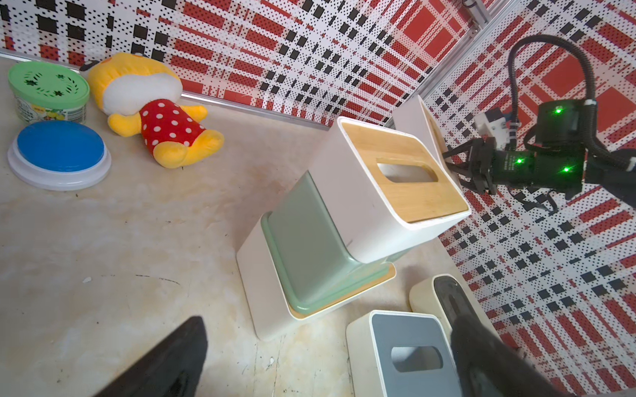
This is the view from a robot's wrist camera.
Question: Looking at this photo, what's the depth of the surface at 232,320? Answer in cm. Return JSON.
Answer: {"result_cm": 33.8}

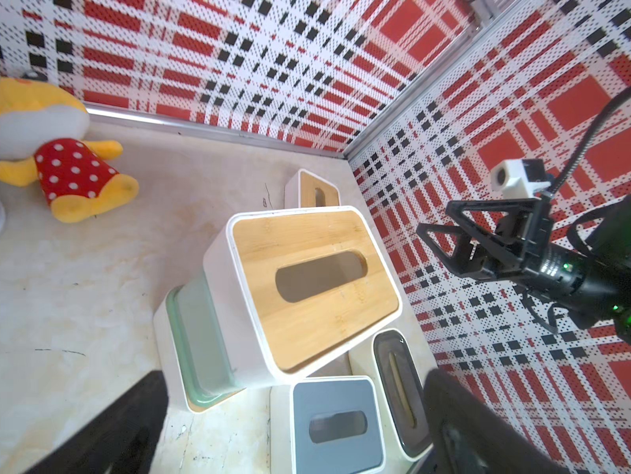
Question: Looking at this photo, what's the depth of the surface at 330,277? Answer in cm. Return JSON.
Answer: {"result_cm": 24.7}

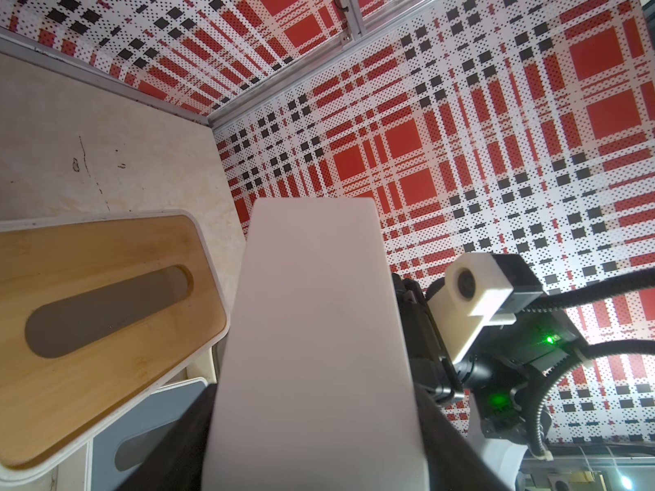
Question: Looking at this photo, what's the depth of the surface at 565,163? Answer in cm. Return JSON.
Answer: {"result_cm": 59.3}

